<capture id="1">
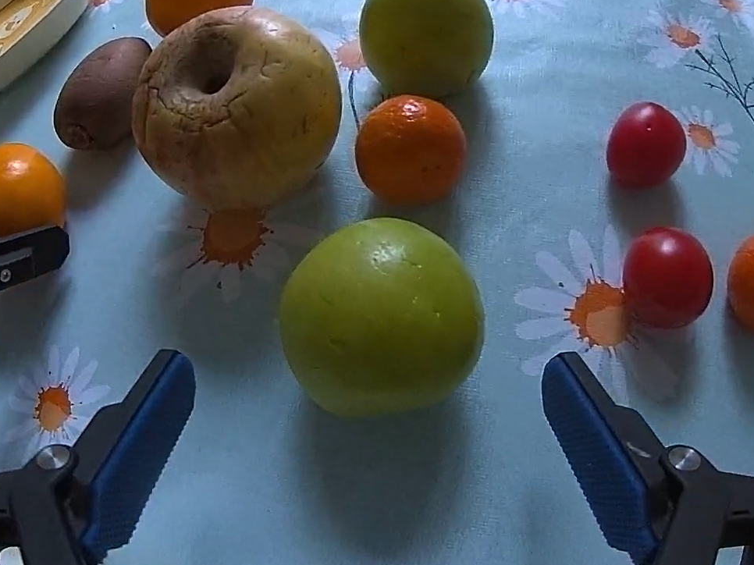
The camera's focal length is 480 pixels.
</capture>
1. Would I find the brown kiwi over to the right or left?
Left.
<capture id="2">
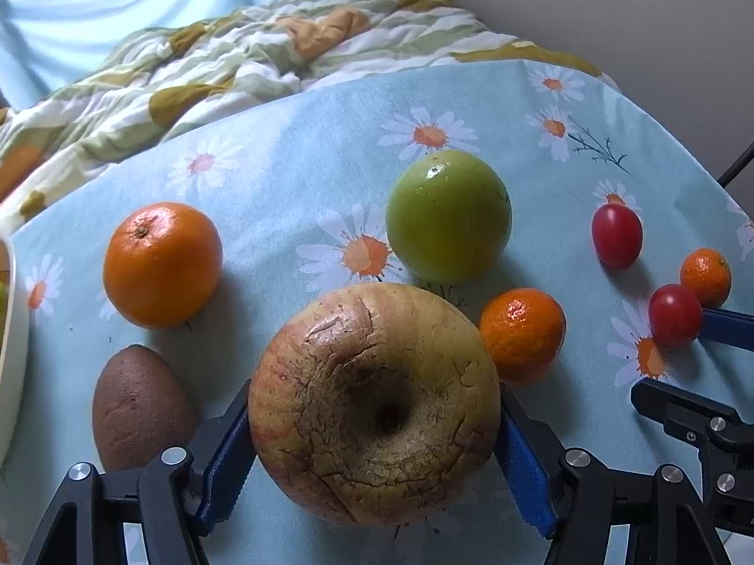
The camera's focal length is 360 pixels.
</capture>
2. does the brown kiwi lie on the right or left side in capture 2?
Left.
